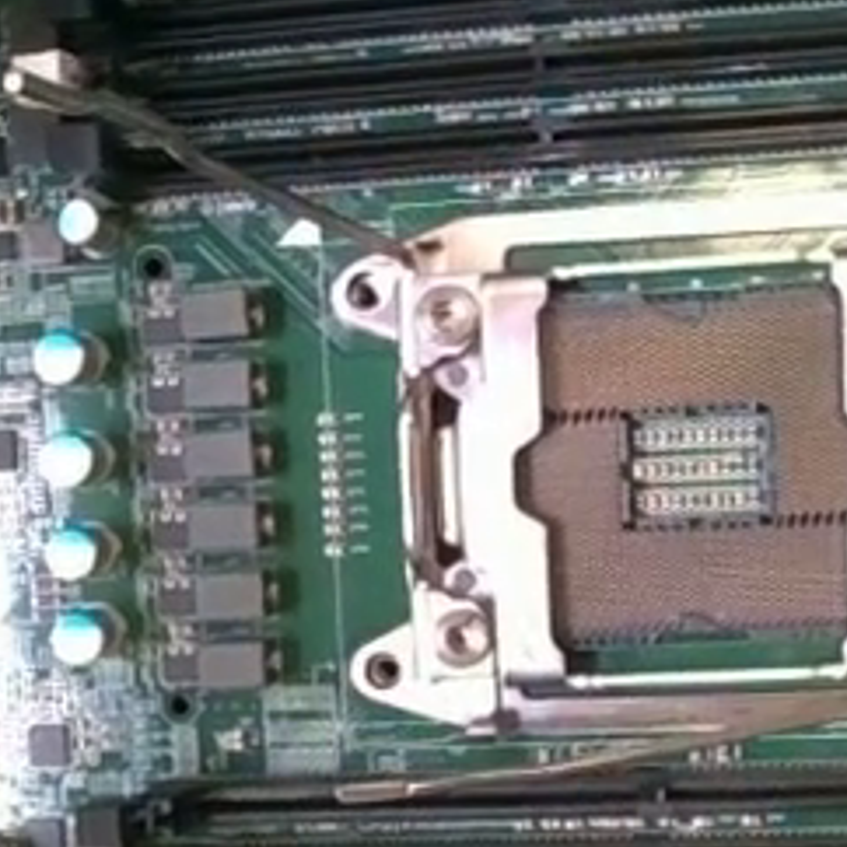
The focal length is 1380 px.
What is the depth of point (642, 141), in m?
0.196
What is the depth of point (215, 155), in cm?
20.1
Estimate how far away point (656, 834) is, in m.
0.205
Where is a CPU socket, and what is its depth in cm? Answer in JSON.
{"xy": [701, 467], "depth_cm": 20.0}
